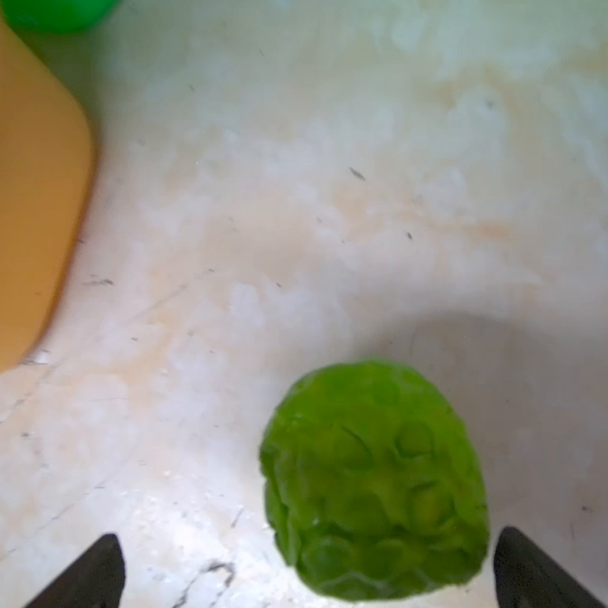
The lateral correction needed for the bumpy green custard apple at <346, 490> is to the right.
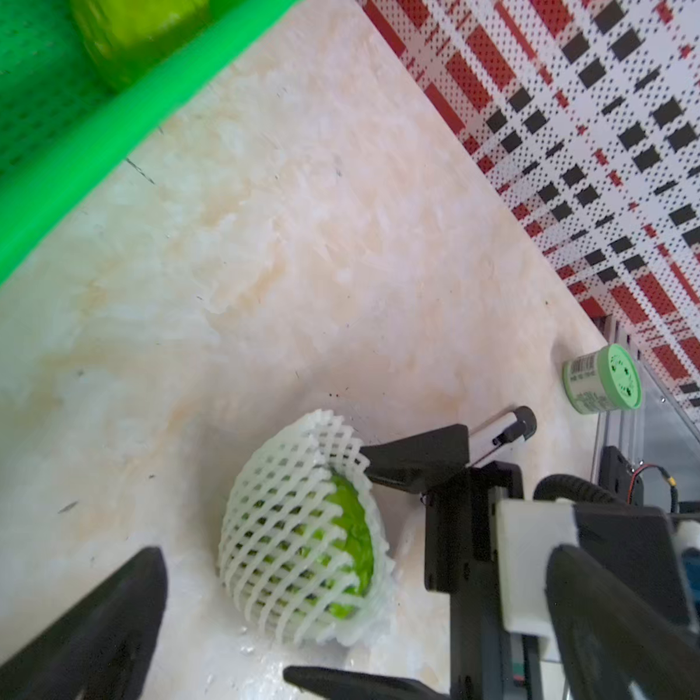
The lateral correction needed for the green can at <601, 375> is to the right.
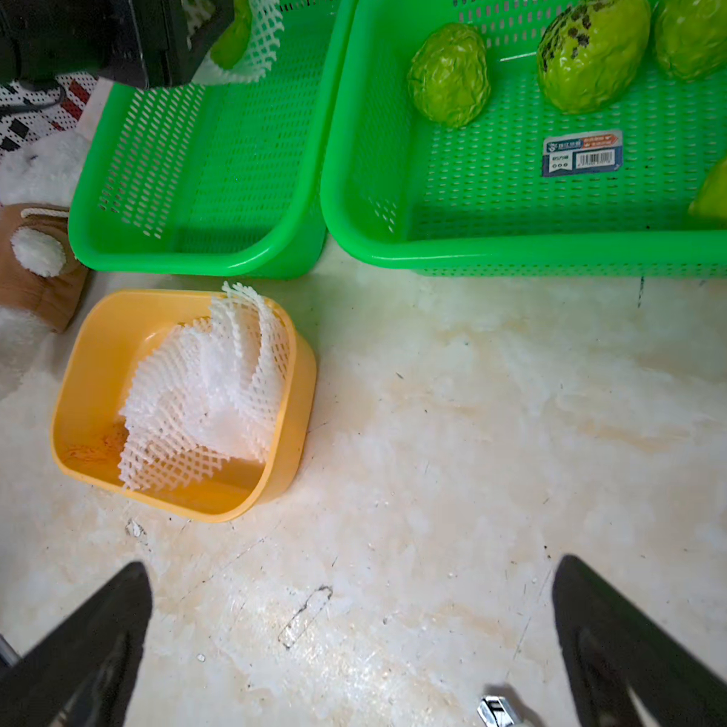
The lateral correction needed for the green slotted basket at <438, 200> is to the right.
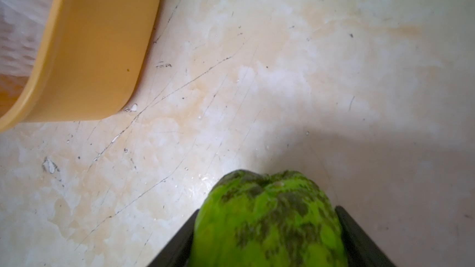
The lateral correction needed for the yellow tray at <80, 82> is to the left.
